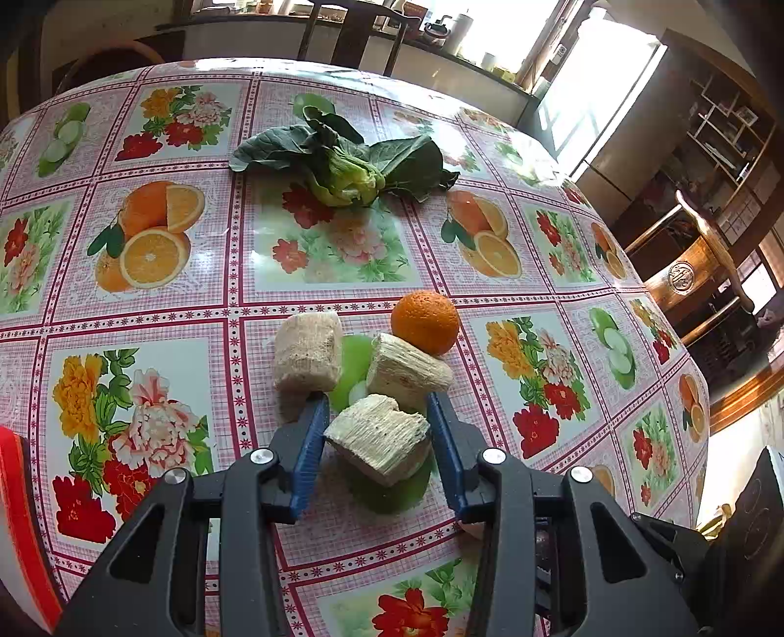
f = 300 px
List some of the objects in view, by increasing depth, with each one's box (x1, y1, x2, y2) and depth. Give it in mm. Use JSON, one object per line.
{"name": "orange tangerine", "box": [119, 226, 190, 289], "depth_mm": 134}
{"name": "orange tangerine", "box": [391, 290, 460, 356], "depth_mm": 140}
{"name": "orange tangerine", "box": [119, 181, 172, 238], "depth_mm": 143}
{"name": "orange tangerine", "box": [166, 184, 205, 234], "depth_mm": 155}
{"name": "green leafy vegetable", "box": [229, 94, 459, 207], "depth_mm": 173}
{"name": "orange tangerine", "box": [474, 232, 522, 278], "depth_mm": 229}
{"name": "orange tangerine", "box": [606, 251, 626, 279], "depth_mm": 312}

